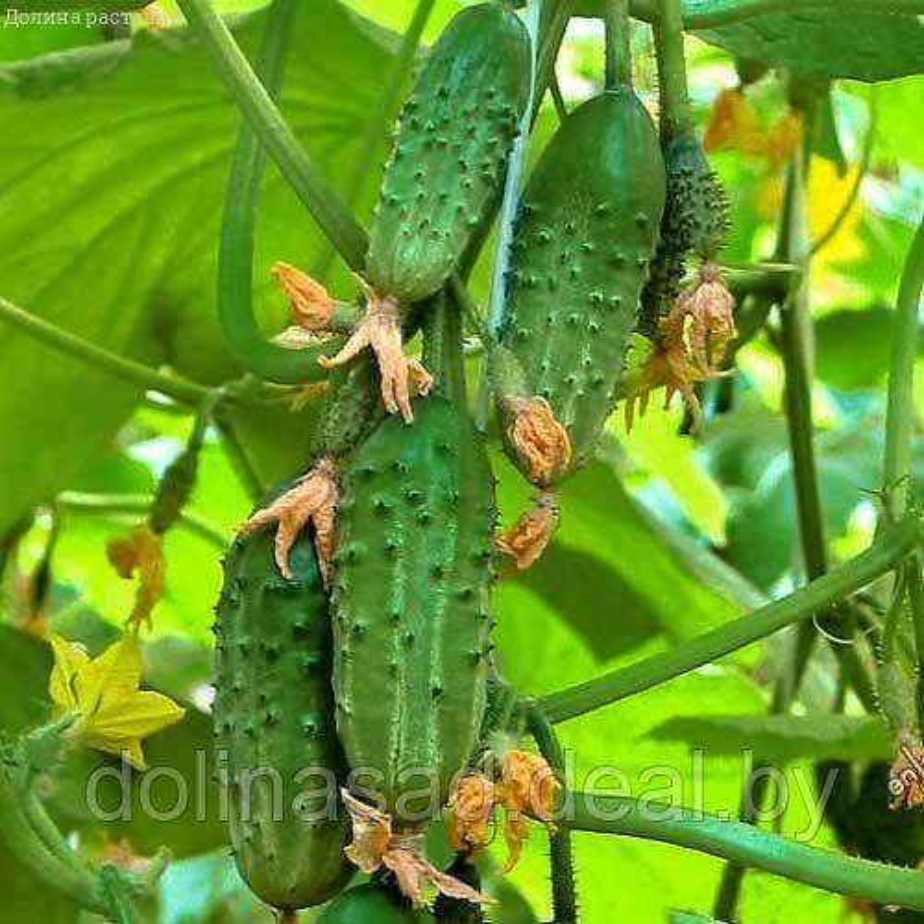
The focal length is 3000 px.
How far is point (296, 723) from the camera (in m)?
0.664
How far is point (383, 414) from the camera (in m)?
0.672
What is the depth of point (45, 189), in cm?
97.3
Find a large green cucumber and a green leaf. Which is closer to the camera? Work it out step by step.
Large green cucumber: pixel (414, 608), depth ≈ 65.6 cm
Green leaf: pixel (782, 736), depth ≈ 86.5 cm
Compare the depths: 65.6 < 86.5
Closer: large green cucumber
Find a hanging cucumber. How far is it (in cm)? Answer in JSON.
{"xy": [279, 725], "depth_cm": 66.3}
